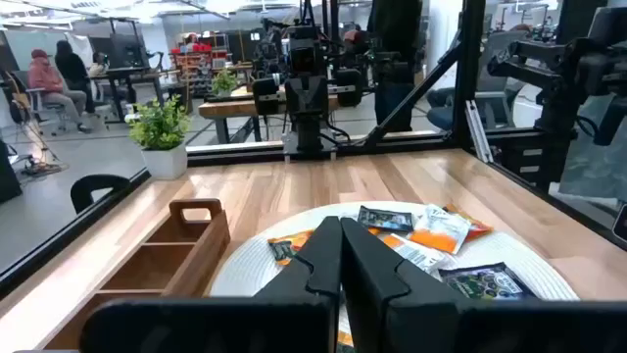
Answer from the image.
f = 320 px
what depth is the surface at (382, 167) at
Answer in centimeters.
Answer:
68.2 cm.
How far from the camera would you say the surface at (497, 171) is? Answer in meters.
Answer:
0.626 m.
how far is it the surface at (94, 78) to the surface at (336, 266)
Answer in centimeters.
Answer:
501.4 cm.
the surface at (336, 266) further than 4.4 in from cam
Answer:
No.
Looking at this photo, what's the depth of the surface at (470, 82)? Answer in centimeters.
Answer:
73.4 cm.
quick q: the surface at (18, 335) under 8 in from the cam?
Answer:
No.
